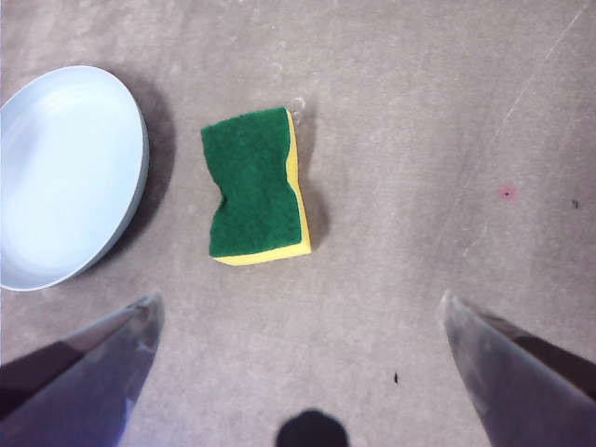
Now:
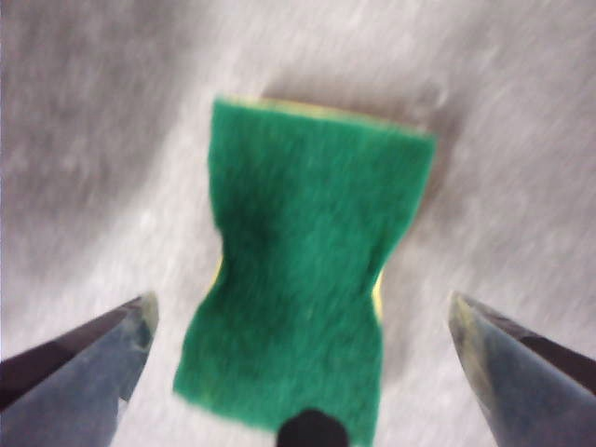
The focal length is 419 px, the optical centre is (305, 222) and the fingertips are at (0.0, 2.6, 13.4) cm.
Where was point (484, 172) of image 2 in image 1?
[332, 124]
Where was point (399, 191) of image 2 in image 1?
[278, 130]
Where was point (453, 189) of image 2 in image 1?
[321, 137]
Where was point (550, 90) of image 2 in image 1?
[347, 82]
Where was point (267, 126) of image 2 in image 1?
[221, 127]
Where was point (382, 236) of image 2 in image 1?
[278, 150]
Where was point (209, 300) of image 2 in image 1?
[218, 210]
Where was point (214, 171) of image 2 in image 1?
[207, 157]
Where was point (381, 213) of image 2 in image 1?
[273, 142]
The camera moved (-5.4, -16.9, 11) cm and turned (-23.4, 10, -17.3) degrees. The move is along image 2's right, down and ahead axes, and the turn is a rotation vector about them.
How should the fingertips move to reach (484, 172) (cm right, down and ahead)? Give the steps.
In image 1: (332, 124)
Lens distortion: small
With the camera's turn undone = (332, 124) rotated by (23.4, -10, 17.3) degrees = (320, -81)
Shift in y = -81 - 172 = -253 px
Pixels from centre = -81 - 222 = -303 px
Depth = (focal length · move down - pixels from centre · move ahead) / shift = (419 · (-16.9) - (-303) · 11) / (-253) = (-7081.1 - (-3333)) / (-253) = -3748.1 / (-253) = 14.8 cm
Right of the camera = (x - centre x) · depth / focal length = (484 - 305) · 14.8 / 419 = 6.3 cm
Down from the camera = (y - centre y) · depth / focal length = (172 - 222) · 14.8 / 419 = -1.8 cm
Offset = (right, down, depth) - fingertips = (6.3, -1.8, 14.8) - (0.0, 2.6, 13.4) = (6.3, -4.4, 1.4) cm
Between the fingers? no
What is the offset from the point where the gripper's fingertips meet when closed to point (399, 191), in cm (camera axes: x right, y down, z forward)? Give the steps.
In image 1: (278, 130)
Lens distortion: small
With the camera's turn undone = (278, 130) rotated by (23.4, -10, 17.3) degrees = (255, -101)
Shift in y = -101 - 191 = -292 px
Pixels from centre = -101 - 222 = -323 px
Depth = (focal length · move down - pixels from centre · move ahead) / shift = (419 · (-16.9) - (-323) · 11) / (-292) = (-7081.1 - (-3553)) / (-292) = -3528.1 / (-292) = 12.1 cm
Right of the camera = (x - centre x) · depth / focal length = (399 - 305) · 12.1 / 419 = 2.7 cm
Down from the camera = (y - centre y) · depth / focal length = (191 - 222) · 12.1 / 419 = -0.9 cm
Offset = (right, down, depth) - fingertips = (2.7, -0.9, 12.1) - (0.0, 2.6, 13.4) = (2.7, -3.5, -1.3) cm
Between the fingers? no
